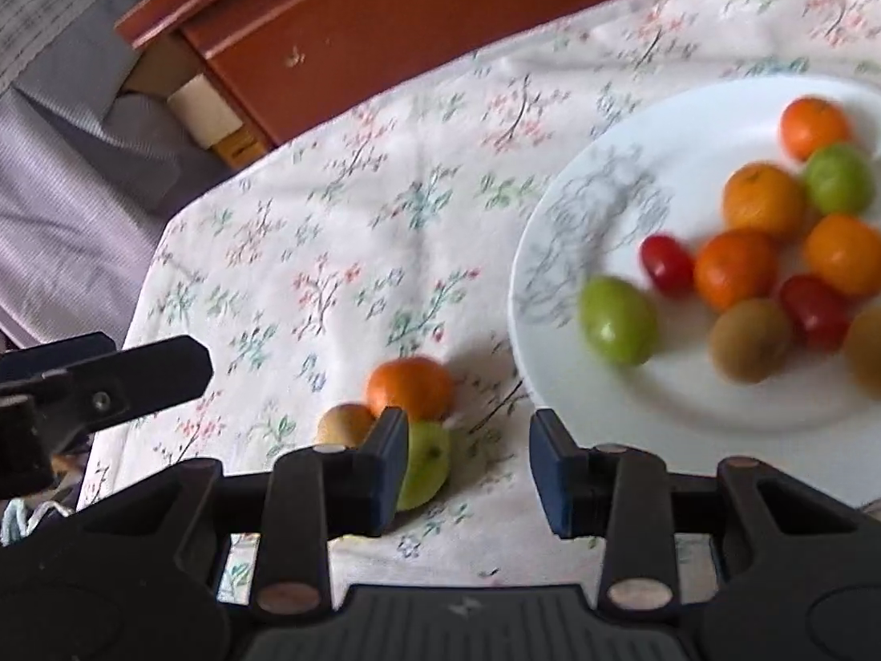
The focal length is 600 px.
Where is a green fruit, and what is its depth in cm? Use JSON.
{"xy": [616, 316], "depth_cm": 20.1}
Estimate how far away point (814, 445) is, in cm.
15.8
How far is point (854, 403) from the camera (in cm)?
16.0
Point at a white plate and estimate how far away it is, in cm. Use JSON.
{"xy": [656, 175], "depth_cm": 25.8}
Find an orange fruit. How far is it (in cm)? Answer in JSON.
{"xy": [842, 251], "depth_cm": 16.8}
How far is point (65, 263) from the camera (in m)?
0.56
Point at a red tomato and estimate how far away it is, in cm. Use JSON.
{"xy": [816, 309], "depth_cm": 17.1}
